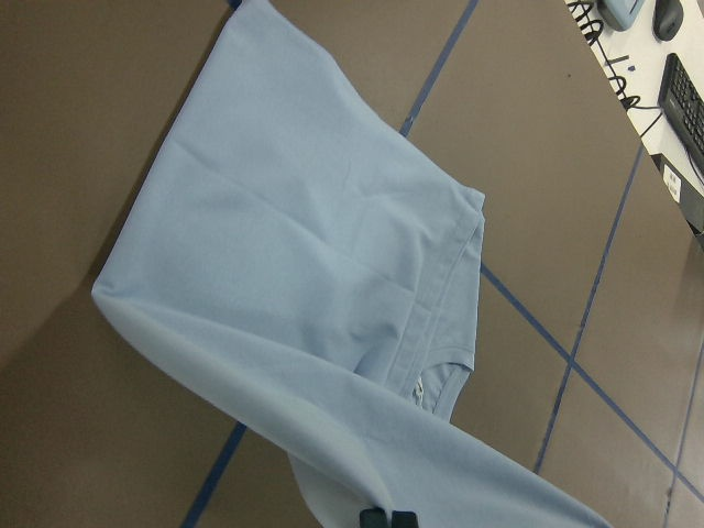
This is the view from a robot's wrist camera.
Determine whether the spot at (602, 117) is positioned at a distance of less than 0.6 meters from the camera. No.
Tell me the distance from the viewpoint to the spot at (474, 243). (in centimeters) 56.3 centimeters.
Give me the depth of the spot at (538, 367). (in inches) 25.4 inches.
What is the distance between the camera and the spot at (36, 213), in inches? 12.6 inches.
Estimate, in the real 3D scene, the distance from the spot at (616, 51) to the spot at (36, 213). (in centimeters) 105.8 centimeters.
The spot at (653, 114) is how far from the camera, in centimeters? 109.7 centimeters.
